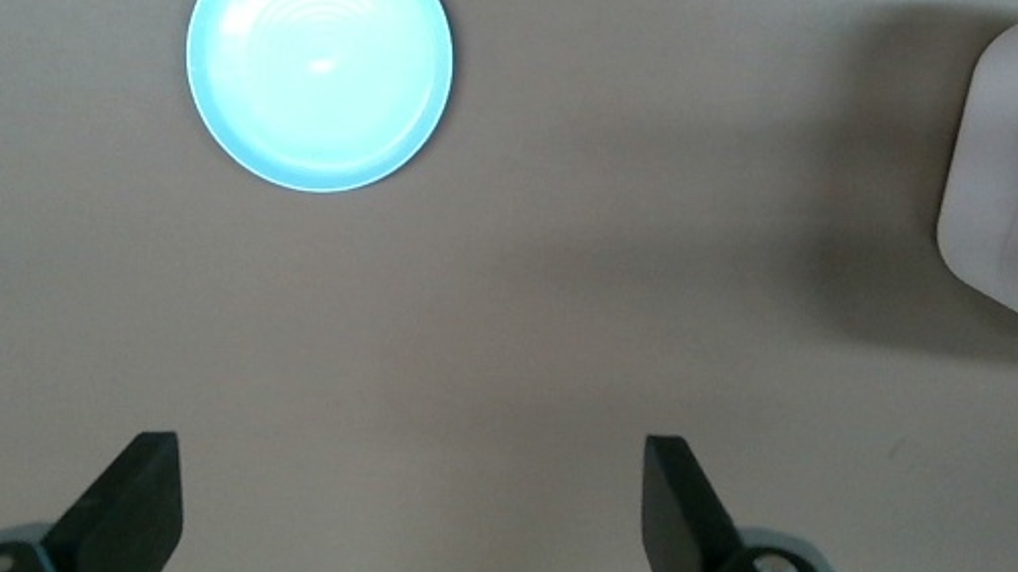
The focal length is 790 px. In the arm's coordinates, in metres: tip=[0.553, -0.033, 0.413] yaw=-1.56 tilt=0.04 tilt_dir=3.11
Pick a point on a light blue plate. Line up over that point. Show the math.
Light blue plate: pixel (321, 53)
Where the gripper would land: (448, 196)
Gap right in the image ≈ -0.088 m
Gap up in the image ≈ 0.105 m
Image right, in the arm's axes = (cos(yaw), sin(yaw)) = (cos(-1.56), sin(-1.56)) = (0.011, -1.000)
Image up, in the arm's axes = (-sin(yaw), cos(yaw)) = (1.000, 0.011)
Move = gap right × image right + gap up × image up = -0.088 × (0.011, -1.000) + 0.105 × (1.000, 0.011) = (0.104, 0.089) m
New position = tip + move = (0.553, -0.033) + (0.104, 0.089) = (0.657, 0.056) m
Distance to move = √(0.104² + 0.089²) = 0.137 m
Lined up before moving (within 0.02 m)? 0.137 ≥ 0.02, so no
